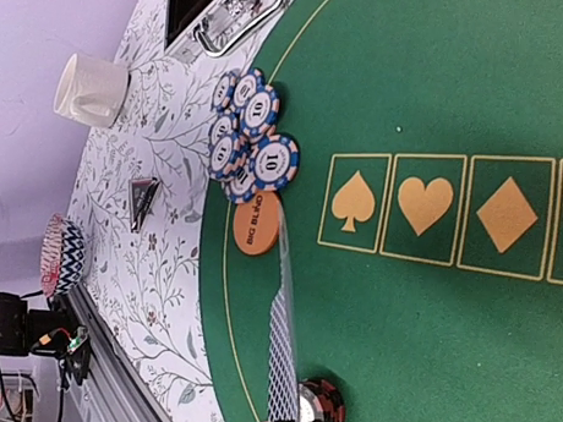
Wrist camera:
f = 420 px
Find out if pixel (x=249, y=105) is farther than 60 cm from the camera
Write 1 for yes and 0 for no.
0

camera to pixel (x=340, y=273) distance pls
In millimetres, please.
235 mm

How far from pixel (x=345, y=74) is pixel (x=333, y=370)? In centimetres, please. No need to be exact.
18 cm

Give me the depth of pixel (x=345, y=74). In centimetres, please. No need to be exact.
26 cm

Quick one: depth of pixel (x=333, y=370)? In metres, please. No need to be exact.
0.23 m

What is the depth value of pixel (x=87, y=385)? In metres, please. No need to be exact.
0.49 m

